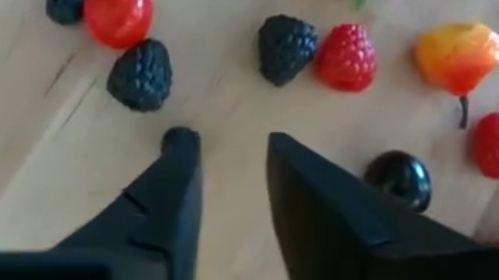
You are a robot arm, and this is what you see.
> For the next grasp on the cherry at 118,12, shift left or shift right?
Should be left.
> how far sideways is the blackberry at 141,74 from the tool tip
(in cm)
Something like 3.1 centimetres to the left.
> In image space from the wrist cam, does the gripper go up or down toward the cherry at 118,12?
Up, in the image.
